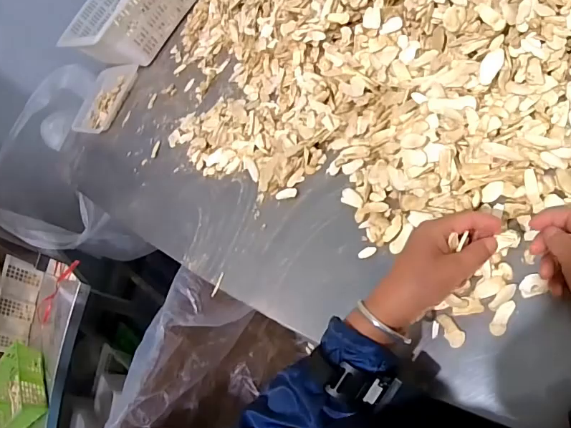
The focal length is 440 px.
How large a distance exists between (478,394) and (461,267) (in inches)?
5.73

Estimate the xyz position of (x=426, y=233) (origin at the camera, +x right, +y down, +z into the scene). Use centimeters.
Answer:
(12.7, 1.8, 38.2)

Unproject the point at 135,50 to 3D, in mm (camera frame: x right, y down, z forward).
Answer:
(-447, -433, 1115)

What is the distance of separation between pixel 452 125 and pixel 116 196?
2.588 ft

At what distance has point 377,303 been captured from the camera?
0.372m

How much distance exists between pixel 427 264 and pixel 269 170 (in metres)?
0.336

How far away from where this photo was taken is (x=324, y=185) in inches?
23.28

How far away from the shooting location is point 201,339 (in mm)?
895

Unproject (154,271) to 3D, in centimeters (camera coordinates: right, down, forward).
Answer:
(-68.4, 27.6, 216.3)

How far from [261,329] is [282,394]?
70.4cm

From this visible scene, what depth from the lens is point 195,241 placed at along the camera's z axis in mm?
716

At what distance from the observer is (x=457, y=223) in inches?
14.92

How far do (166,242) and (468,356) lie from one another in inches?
21.68

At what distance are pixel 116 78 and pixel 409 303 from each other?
122.9 cm

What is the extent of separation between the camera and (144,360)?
780 millimetres

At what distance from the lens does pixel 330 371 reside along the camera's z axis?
37.4cm

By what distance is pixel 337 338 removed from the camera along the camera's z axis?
374mm

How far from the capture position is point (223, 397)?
0.990 metres
